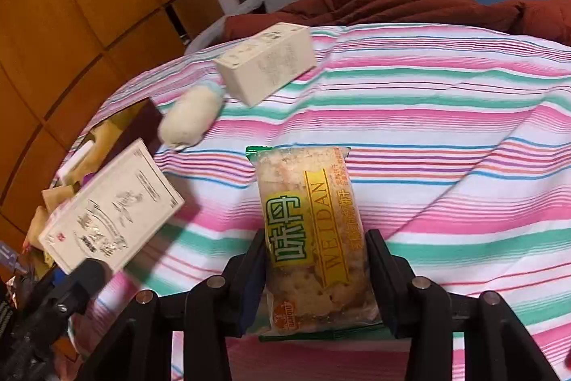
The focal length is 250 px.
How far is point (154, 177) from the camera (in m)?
0.133
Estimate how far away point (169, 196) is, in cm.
13.7
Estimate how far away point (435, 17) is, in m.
0.282
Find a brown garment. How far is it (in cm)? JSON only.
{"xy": [389, 2], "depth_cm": 34.4}
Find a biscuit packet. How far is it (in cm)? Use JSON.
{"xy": [319, 288], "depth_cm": 9.5}
